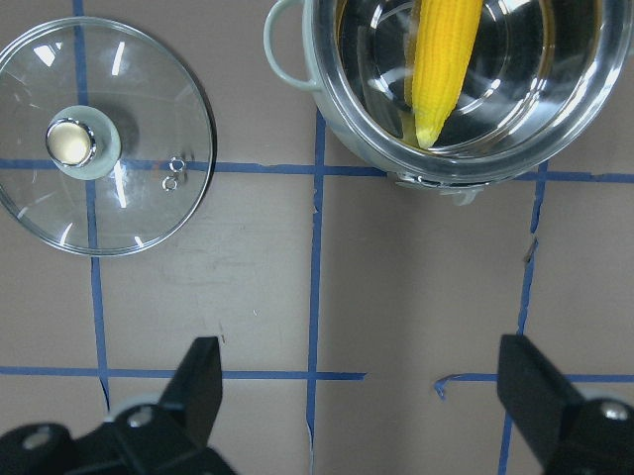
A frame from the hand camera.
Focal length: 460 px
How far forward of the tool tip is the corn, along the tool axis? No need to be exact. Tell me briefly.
0.25 meters along the approach axis.
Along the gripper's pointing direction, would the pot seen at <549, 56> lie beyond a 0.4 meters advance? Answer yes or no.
no
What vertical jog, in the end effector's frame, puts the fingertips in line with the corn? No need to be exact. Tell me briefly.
Nudge it 0.16 meters up.
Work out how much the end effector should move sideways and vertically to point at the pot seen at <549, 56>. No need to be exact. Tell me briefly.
Shift 0.18 meters right and 0.14 meters up.
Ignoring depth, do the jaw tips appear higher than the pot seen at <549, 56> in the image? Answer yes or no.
No.
